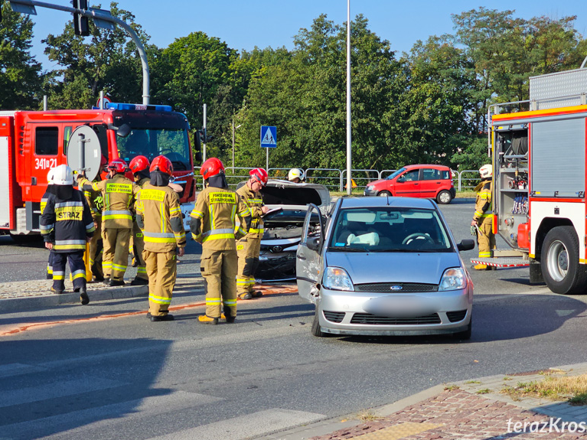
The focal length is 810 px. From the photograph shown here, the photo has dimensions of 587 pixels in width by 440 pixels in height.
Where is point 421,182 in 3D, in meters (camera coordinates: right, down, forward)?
(5.93, -1.74, 37.39)

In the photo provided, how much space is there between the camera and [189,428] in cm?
543

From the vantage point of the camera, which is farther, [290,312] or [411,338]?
[290,312]

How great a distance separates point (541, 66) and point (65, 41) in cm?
4338

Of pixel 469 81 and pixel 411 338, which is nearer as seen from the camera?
pixel 411 338

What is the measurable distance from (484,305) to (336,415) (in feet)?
19.1

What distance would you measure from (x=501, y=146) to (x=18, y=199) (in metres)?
11.1

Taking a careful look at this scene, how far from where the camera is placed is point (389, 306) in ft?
26.2

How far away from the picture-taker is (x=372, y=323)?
26.6ft

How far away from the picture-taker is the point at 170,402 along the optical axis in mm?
6107

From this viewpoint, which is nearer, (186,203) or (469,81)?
(186,203)

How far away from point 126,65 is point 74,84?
6.12 m

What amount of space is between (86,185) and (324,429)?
8659mm

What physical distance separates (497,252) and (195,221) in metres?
6.61

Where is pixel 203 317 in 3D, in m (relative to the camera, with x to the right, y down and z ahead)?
(-1.09, 1.18, 9.80)

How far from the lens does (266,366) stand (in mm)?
7336

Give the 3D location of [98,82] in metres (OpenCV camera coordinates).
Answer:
(-18.13, -12.80, 75.25)

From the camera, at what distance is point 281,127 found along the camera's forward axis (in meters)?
59.0

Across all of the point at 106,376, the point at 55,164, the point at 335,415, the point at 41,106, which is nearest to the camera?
the point at 335,415

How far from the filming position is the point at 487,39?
2202 inches

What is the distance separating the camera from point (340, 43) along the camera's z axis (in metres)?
52.5

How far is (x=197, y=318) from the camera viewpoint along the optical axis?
10087mm

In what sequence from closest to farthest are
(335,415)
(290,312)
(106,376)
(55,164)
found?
(335,415), (106,376), (290,312), (55,164)
